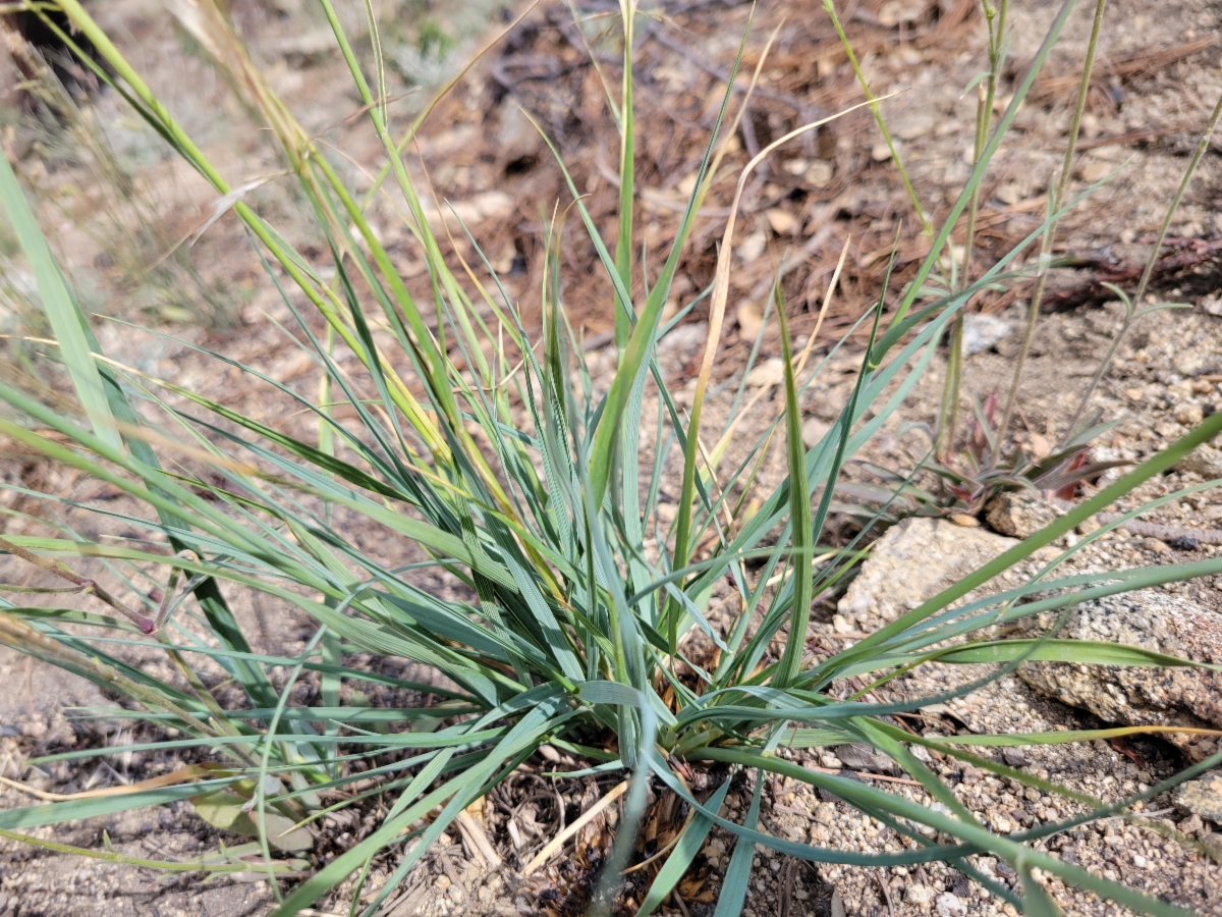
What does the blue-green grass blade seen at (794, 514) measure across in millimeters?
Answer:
6 mm.
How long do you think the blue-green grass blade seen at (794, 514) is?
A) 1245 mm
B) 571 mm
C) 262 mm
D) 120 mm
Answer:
D) 120 mm
